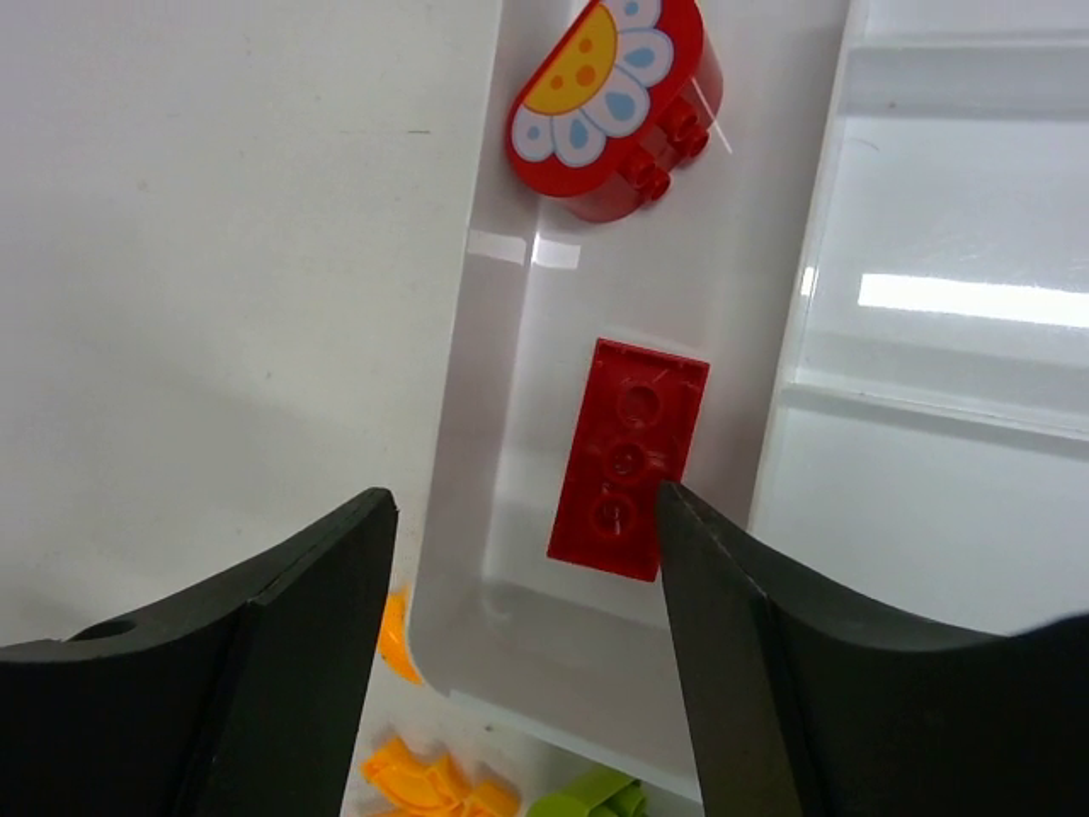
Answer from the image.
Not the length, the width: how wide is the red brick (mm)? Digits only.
33
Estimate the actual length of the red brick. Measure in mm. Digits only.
65
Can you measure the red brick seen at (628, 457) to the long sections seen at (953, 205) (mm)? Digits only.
109
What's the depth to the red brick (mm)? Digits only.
193
